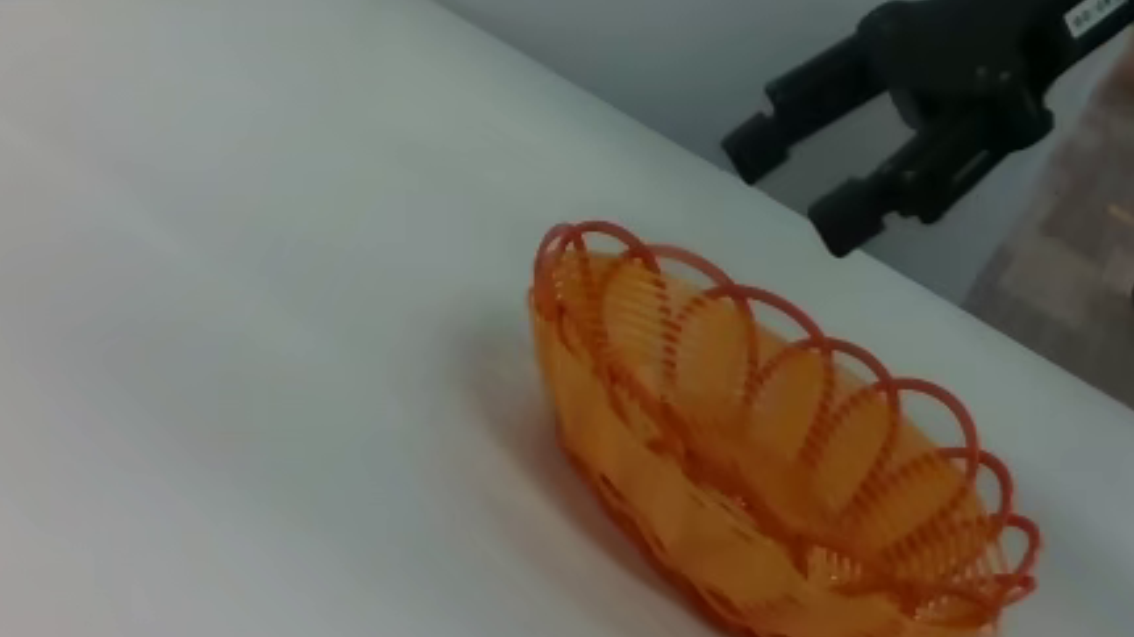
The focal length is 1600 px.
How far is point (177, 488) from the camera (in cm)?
37.5
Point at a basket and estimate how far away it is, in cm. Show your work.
Pixel: (688, 438)
Edge pixels: (535, 341), (1004, 607)
Size in the image = sqrt((1004 - 535)**2 + (607 - 341)**2) = 539 px
Physical size ~ 14.5 cm
Distance from the camera = focal length * physical size / size in the image = 1600 * 14.5 / 539 = 43.0 cm
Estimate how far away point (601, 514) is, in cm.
45.5
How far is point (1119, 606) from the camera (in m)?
0.568
